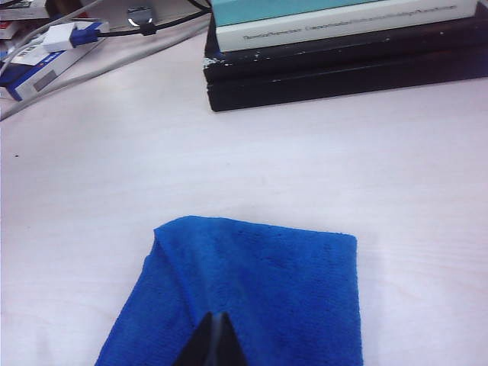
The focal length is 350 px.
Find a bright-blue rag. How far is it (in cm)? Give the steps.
Location: (284, 282)
Edges: (133, 291), (357, 291)
Size in the image = 357 - 133 = 224 px
Actual size ≈ 14.8 cm
Distance = focal length * actual size / size in the image = 350 * 14.8 / 224 = 23.1 cm
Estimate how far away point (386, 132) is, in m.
0.32
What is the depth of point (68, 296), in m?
0.26
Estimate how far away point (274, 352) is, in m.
0.18
